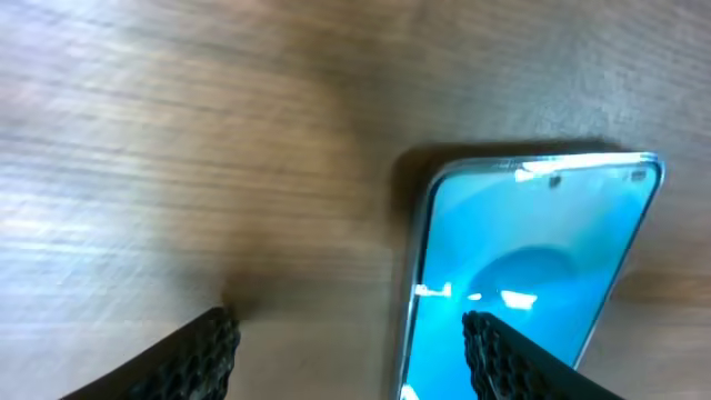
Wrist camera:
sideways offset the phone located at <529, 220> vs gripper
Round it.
5 cm right
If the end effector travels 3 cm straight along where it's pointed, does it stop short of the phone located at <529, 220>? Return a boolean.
false
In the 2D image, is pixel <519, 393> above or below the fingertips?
below
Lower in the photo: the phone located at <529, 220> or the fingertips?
the fingertips
